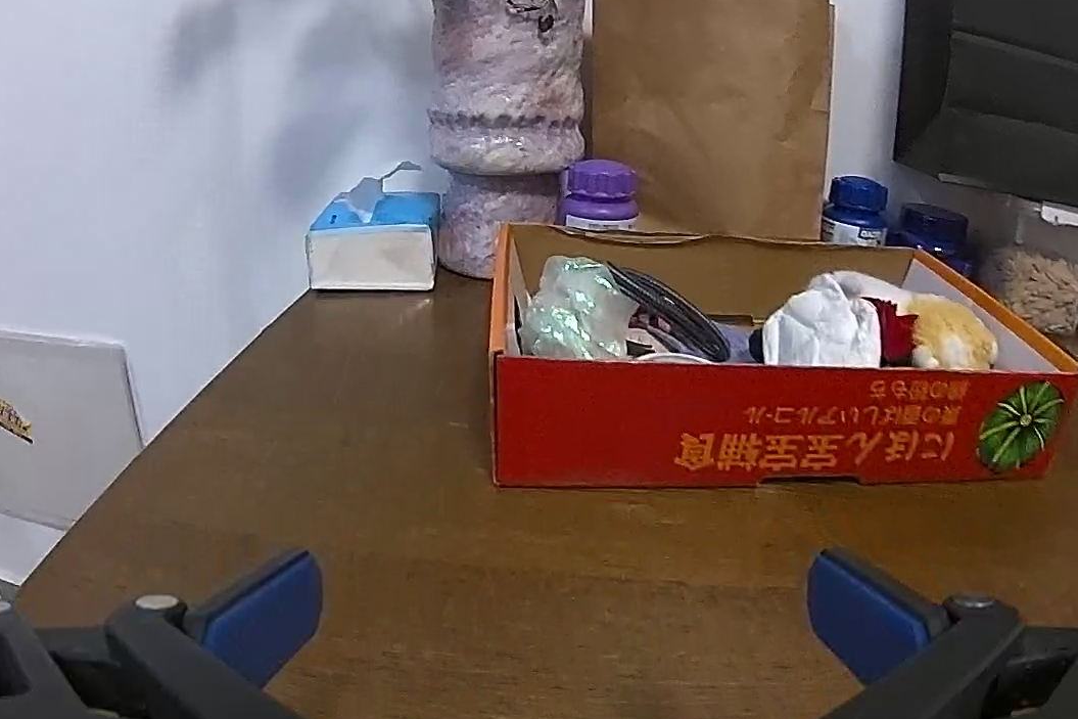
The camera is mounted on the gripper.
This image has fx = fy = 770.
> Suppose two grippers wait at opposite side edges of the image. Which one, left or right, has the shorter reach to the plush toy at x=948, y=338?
right
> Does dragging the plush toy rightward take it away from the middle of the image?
yes
